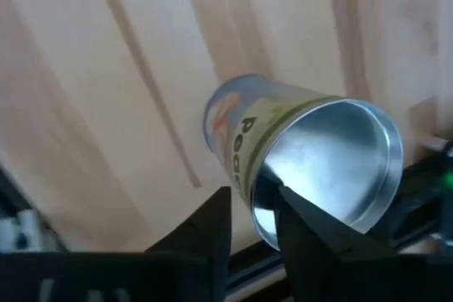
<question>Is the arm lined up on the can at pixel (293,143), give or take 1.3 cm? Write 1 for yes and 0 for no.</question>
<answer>0</answer>
